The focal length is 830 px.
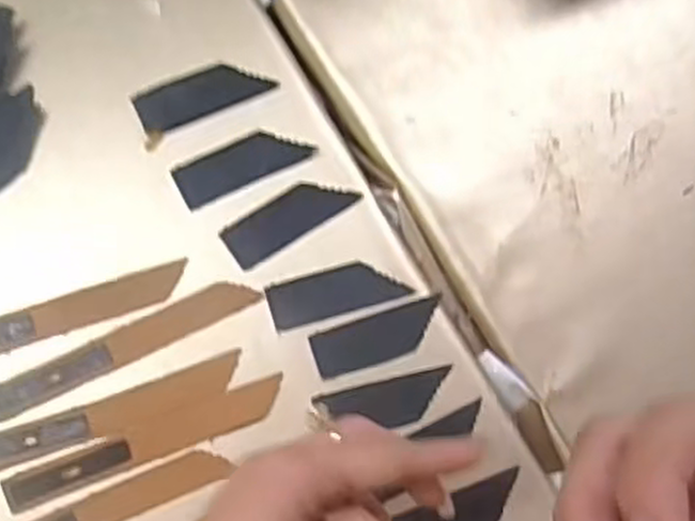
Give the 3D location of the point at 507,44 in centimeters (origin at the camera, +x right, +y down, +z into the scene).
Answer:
(8.0, -10.6, 42.8)

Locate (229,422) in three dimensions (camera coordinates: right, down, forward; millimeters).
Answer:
(-54, 74, 372)

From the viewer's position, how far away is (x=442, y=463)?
0.30 meters

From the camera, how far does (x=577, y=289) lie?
400 mm

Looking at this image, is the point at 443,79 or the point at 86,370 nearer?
the point at 86,370

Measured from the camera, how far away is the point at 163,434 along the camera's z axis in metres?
0.37

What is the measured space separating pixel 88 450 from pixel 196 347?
67 mm

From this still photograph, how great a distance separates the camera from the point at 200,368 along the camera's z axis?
37.7cm

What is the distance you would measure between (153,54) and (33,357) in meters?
0.16

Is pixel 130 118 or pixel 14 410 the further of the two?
pixel 130 118

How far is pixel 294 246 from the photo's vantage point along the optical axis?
0.40 metres

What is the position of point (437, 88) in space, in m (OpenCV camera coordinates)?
(0.044, -0.083, 0.418)

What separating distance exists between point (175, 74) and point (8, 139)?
0.275 feet

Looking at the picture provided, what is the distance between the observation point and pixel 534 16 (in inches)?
17.04

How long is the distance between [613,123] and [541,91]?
0.128 feet

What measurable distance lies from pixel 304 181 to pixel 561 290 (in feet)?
0.44

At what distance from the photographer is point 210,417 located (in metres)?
0.37

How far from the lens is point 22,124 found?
398 millimetres

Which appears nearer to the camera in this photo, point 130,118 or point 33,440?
point 33,440

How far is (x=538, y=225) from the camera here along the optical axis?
0.41m

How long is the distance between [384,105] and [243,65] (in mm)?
71
